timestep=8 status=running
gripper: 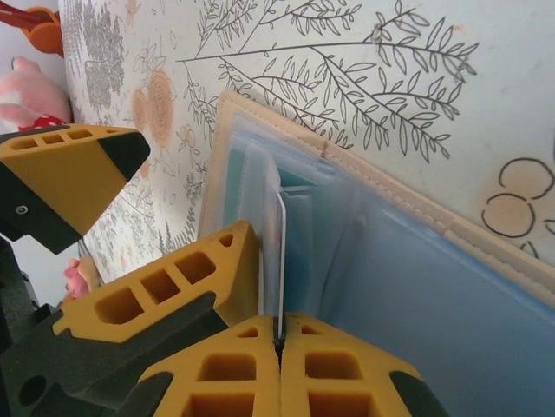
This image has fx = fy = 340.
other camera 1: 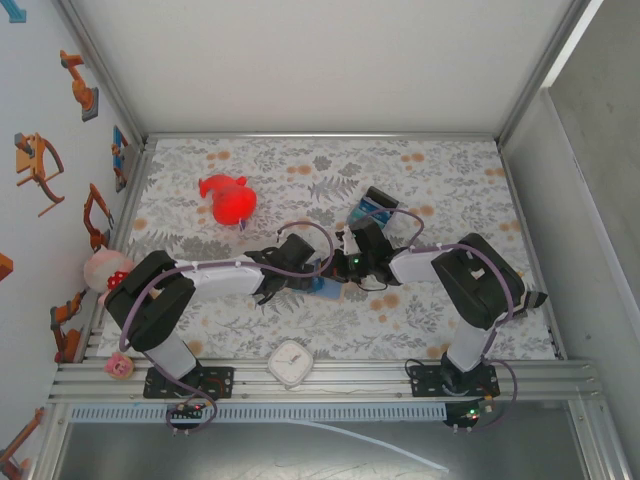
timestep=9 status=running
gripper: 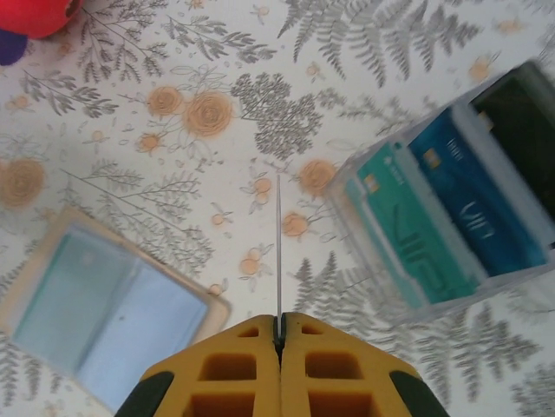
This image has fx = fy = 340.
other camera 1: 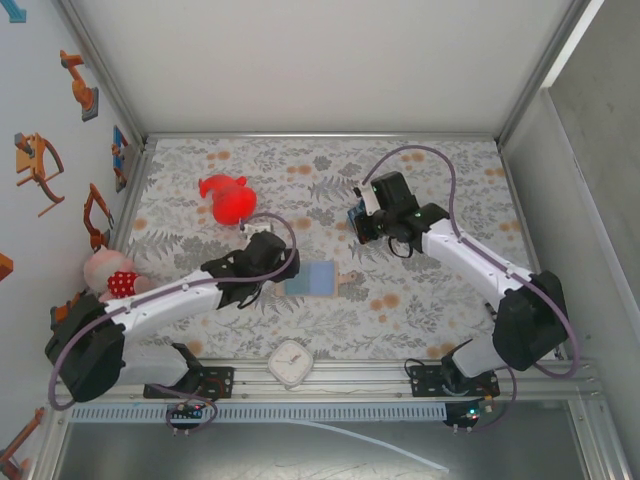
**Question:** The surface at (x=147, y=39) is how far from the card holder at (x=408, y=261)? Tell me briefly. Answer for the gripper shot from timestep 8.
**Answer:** Around 0.208m.

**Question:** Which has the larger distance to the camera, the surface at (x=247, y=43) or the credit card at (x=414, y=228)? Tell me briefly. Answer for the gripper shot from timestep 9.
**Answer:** The surface at (x=247, y=43) is more distant.

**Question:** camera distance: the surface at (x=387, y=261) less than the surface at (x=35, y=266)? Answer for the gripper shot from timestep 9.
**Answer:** Yes.

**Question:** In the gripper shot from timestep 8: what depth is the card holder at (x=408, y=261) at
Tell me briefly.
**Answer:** The card holder at (x=408, y=261) sits about 0.087m away.

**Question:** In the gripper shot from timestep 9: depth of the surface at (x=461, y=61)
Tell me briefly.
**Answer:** 0.259m or so.

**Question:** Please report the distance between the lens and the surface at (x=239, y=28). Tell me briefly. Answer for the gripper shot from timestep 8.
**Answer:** Looks like 0.133m.

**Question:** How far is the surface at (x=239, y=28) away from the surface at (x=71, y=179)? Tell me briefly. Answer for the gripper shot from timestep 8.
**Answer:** I'd say 0.109m.

